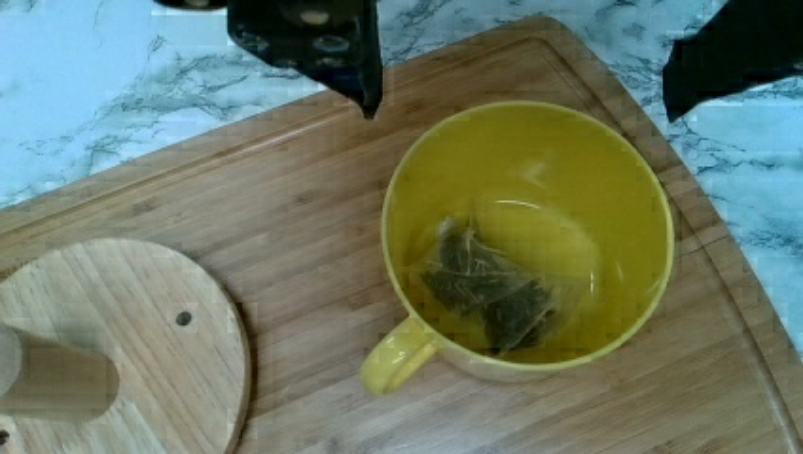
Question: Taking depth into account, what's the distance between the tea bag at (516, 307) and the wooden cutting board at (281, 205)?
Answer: 138 millimetres

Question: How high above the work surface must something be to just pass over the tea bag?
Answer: 50 millimetres

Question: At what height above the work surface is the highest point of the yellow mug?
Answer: 99 millimetres

